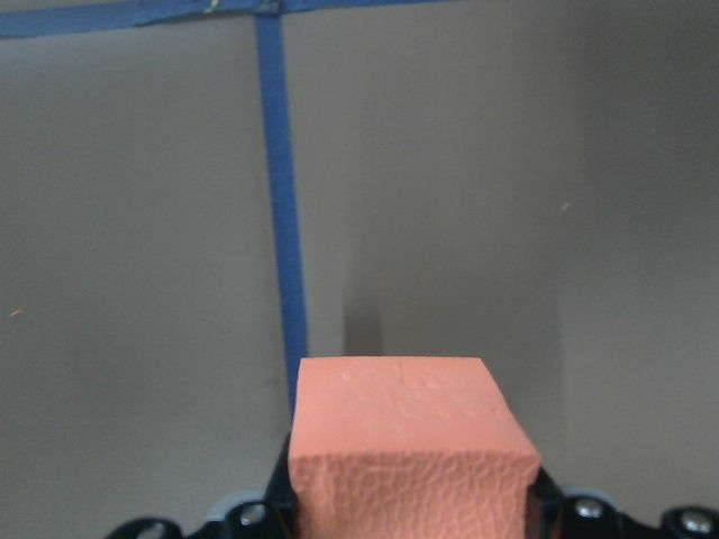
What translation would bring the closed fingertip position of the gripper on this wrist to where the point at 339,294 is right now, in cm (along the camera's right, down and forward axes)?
(-2.0, -4.9, 4.1)

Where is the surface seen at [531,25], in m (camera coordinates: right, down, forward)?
(0.062, -0.090, 0.189)

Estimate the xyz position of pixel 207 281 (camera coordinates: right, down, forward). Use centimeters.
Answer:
(-5.9, 0.4, 20.1)

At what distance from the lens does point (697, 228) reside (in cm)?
19.8

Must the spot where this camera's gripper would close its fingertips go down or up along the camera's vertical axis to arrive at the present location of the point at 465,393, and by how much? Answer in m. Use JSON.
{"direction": "up", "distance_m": 0.025}

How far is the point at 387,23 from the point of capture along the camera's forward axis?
0.190m

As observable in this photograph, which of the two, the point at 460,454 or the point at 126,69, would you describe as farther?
the point at 126,69

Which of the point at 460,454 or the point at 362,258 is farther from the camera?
the point at 362,258

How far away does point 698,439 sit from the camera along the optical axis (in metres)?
0.208

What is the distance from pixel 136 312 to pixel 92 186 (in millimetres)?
51

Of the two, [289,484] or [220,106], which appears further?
[220,106]

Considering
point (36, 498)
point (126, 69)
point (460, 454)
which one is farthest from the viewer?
point (36, 498)

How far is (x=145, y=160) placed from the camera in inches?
7.72

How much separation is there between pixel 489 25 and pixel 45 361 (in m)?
0.213

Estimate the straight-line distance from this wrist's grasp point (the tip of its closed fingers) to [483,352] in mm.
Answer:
62

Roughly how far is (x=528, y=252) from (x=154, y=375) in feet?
0.504

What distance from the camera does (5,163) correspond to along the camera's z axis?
19.7 centimetres

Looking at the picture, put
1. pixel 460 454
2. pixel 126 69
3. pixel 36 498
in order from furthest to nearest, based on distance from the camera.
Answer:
pixel 36 498, pixel 126 69, pixel 460 454

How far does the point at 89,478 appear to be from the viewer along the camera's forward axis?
0.212m

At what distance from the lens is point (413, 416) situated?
126 millimetres

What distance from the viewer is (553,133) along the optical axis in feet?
0.636

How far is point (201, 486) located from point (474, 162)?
16.8 centimetres

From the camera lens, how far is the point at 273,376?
206 millimetres

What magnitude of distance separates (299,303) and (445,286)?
0.186 feet

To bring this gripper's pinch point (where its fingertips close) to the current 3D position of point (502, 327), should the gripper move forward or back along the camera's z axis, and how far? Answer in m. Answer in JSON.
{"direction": "forward", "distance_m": 0.043}

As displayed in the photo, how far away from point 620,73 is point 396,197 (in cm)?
9.4

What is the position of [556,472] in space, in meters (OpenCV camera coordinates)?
(0.079, 0.081, 0.210)
